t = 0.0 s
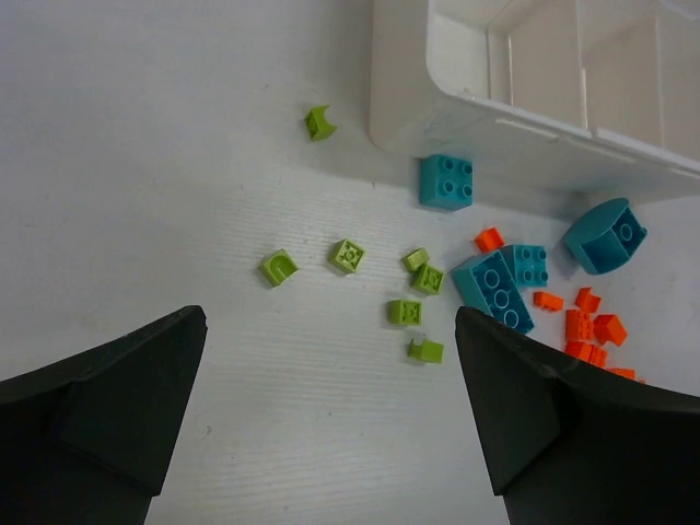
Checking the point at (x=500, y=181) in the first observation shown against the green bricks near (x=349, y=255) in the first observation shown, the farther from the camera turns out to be the point at (x=500, y=181) in the first observation shown.
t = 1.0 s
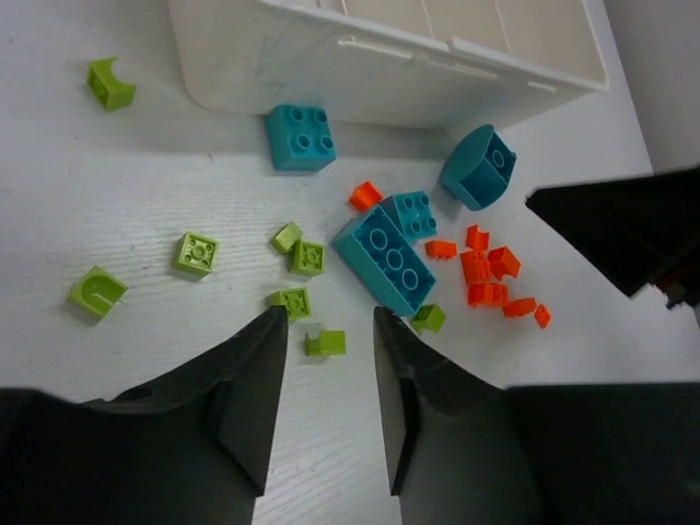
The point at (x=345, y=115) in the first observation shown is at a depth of 0.29 m.
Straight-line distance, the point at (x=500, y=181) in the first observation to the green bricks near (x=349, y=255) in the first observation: 0.15 m.
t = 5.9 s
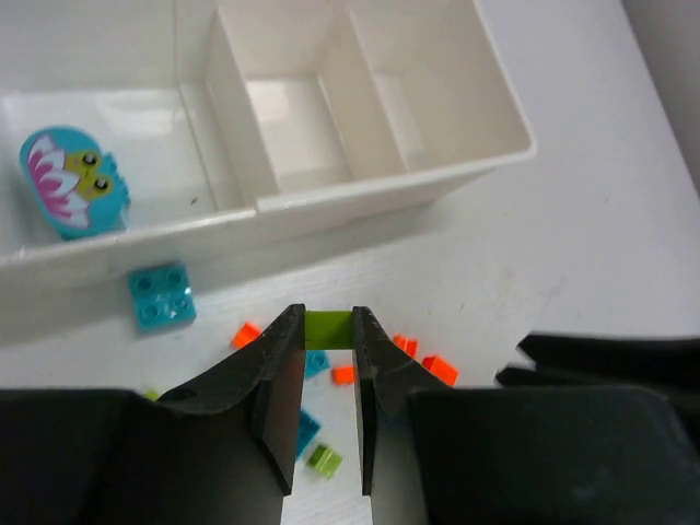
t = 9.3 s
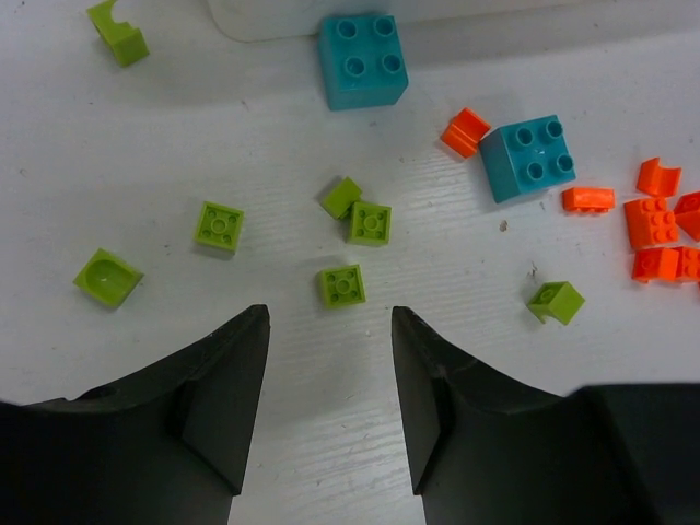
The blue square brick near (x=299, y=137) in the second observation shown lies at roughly 0.23 m from the camera.
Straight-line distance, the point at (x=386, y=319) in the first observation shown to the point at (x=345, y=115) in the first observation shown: 0.14 m.
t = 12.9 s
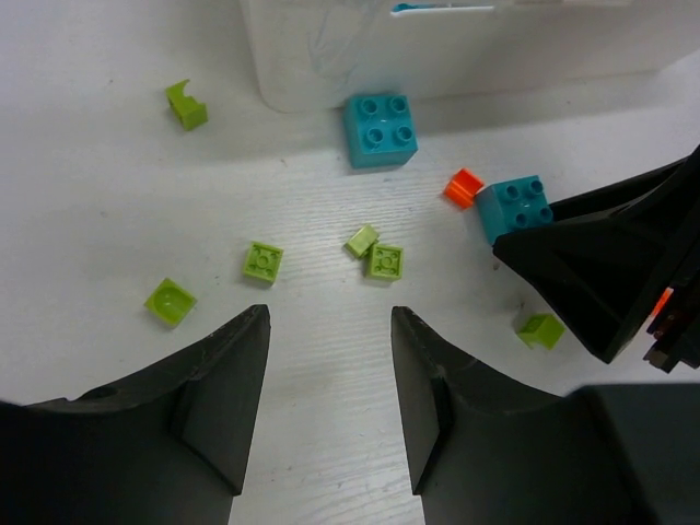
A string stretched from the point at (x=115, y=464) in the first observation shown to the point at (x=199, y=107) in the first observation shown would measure 0.21 m.
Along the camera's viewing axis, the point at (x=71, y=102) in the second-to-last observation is 0.17 m out.
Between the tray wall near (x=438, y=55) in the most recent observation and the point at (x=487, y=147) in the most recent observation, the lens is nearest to the tray wall near (x=438, y=55) in the most recent observation.
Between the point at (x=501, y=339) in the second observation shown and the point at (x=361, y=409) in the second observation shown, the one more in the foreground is the point at (x=361, y=409) in the second observation shown.
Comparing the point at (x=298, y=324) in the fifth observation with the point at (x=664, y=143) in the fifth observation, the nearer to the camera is the point at (x=298, y=324) in the fifth observation.
